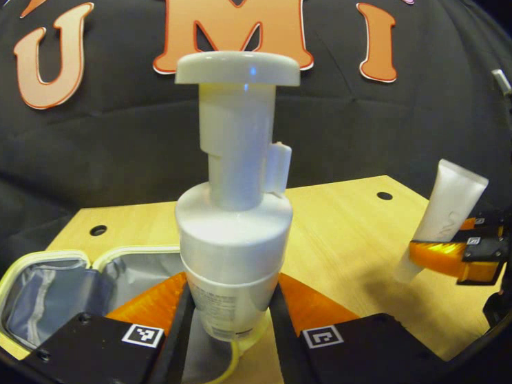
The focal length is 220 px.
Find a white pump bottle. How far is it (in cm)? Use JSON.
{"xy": [232, 210], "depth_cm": 8.1}
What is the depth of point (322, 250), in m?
0.42
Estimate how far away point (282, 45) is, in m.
0.40
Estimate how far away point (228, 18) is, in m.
0.35
